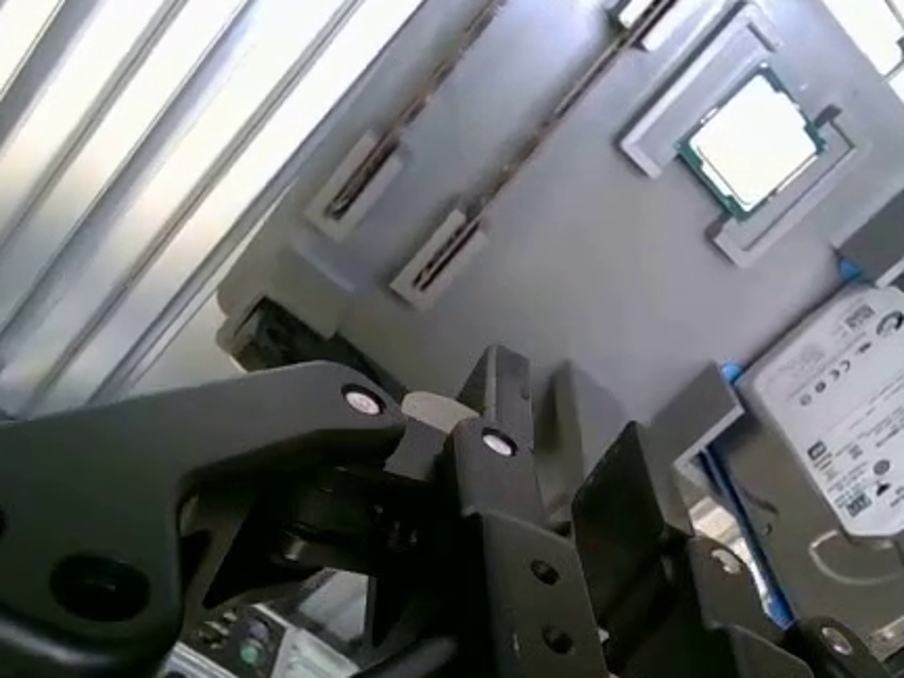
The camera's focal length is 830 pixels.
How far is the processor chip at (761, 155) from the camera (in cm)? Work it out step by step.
Physical size ≈ 3.5 cm
Endpoints: (720, 107), (787, 185)
Size in the image = √((787 − 720)² + (185 − 107)²) = 103 px
Depth = focal length × physical size ÷ size in the image = 830 × 3.5 ÷ 103 = 28.2 cm
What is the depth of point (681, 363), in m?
0.325
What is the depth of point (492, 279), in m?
0.304
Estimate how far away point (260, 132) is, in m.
0.281
